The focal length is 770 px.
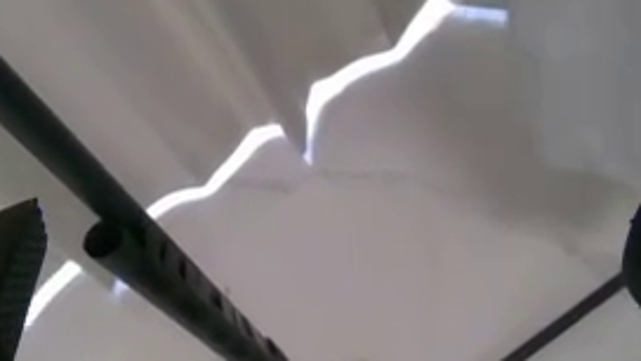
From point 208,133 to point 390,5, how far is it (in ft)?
1.230

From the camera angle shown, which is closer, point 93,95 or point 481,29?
point 93,95

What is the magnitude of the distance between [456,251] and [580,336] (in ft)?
0.715

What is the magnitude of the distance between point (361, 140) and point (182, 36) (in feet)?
1.163

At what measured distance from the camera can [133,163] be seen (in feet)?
4.154

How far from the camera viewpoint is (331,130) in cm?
135.5

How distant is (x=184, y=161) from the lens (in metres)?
1.322

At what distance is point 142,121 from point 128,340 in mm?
366

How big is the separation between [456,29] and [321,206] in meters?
0.400

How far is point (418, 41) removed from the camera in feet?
4.573

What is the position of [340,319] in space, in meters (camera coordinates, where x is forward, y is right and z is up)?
(1.155, 0.029, -0.212)

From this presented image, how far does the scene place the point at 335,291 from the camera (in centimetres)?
118.4

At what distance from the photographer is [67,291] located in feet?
4.428

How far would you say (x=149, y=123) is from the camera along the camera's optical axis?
4.029 feet

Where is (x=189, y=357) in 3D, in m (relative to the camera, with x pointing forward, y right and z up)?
(1.201, -0.210, -0.284)

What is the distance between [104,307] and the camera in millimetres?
1309

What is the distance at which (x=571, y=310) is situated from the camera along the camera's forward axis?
3.448 ft

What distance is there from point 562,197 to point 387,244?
265 millimetres

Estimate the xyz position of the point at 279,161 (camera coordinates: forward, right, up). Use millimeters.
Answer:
(1356, -74, 31)
